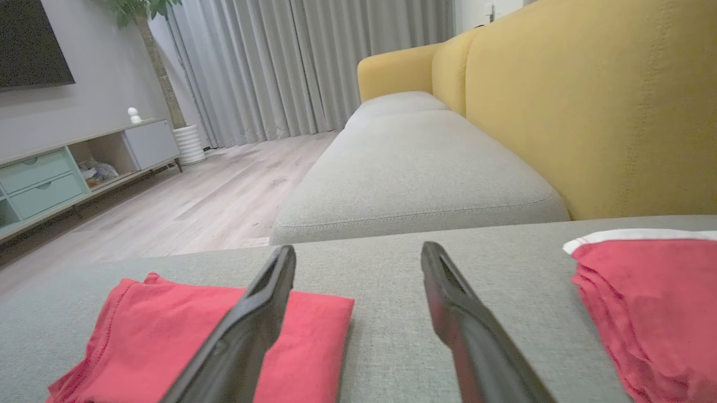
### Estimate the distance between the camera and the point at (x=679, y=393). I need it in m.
0.14

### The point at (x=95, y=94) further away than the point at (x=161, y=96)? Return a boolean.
False

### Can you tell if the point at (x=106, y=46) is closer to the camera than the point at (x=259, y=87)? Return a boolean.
True

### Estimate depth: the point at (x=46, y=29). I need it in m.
2.05

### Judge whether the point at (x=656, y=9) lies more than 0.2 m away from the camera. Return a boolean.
True

